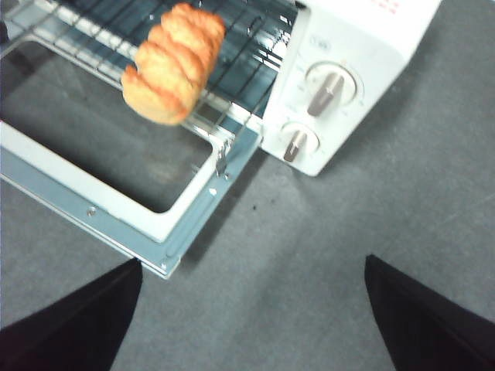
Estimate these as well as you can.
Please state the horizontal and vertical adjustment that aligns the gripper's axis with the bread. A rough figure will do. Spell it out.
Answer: left: sixty-two millimetres, up: sixty-two millimetres
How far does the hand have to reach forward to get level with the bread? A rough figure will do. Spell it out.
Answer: one hundred eighty-three millimetres
